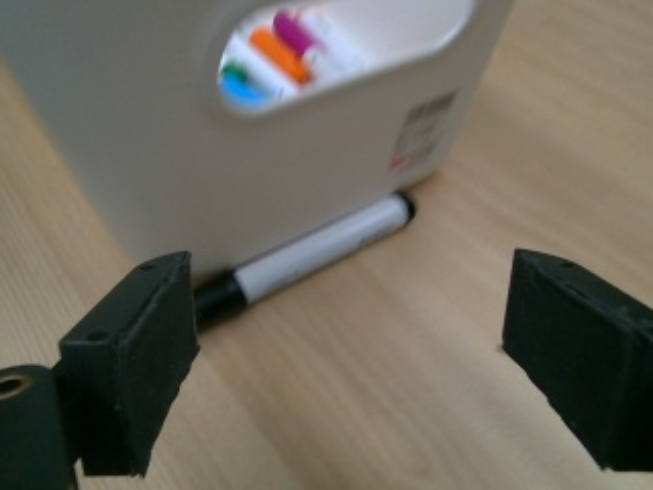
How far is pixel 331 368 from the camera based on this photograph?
17.0 cm

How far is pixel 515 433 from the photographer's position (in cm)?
16.1

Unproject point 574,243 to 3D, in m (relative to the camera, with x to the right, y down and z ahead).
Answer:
(0.117, -0.001, 0.212)

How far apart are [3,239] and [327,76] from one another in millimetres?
178

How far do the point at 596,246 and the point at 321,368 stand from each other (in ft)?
0.473

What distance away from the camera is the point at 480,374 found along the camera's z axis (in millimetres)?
172

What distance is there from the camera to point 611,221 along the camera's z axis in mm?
221

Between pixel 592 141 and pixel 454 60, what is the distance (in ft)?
0.488

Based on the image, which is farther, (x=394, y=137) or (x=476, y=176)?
(x=476, y=176)

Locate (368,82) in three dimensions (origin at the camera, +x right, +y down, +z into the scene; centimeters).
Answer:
(1.3, -5.0, 13.6)

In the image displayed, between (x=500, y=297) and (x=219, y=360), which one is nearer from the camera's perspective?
(x=219, y=360)

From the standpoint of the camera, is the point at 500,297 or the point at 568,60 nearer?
the point at 500,297

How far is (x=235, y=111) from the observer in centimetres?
11.5

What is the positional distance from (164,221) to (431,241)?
12.1 cm

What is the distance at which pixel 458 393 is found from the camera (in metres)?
0.168

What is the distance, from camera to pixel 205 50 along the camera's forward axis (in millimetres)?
98

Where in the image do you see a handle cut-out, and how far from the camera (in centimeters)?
[339,52], 25.5 centimeters

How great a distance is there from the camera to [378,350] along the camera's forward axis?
175mm

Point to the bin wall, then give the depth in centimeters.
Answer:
(133, 154), 11.2 centimeters
